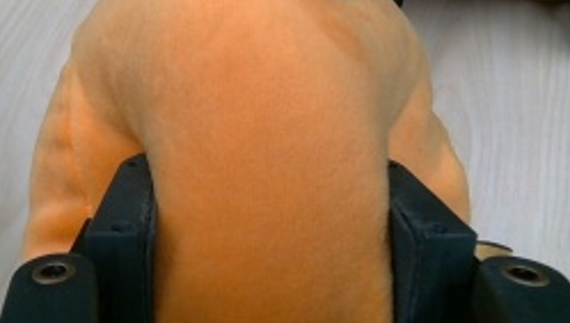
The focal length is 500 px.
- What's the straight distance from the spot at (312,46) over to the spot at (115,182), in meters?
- 0.042 m.
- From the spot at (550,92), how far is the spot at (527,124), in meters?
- 0.024 m.
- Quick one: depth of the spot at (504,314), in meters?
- 0.066 m.
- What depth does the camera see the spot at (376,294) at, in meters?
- 0.083 m.
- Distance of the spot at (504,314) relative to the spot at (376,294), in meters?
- 0.021 m.
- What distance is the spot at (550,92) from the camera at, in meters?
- 0.263 m.
